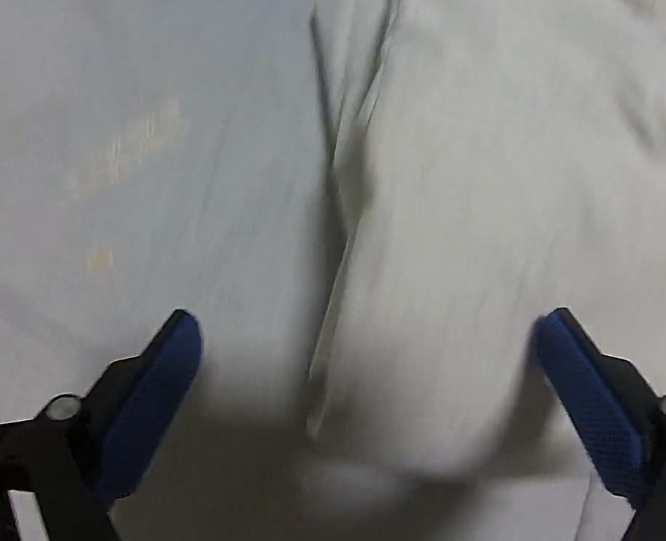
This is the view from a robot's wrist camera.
what depth is the spot at column 129, row 153 at 202 mm.
For the spot at column 169, row 463 and the spot at column 215, row 223, which is farther from the camera? The spot at column 215, row 223.
The spot at column 184, row 157 is how far from the camera? 205 mm.
Given 130 mm, is the spot at column 208, row 113 nearer the camera than that? Answer yes or no. No.
Along the viewing direction, how far away is the spot at column 15, row 116? 199 mm.
Compute the norm of the vector from the spot at column 184, row 157 to the spot at column 129, row 153. 29 mm.
From the spot at column 15, row 116, how far is the spot at column 169, row 463? 199 mm.
what depth is the spot at column 4, row 269 at 175 mm.
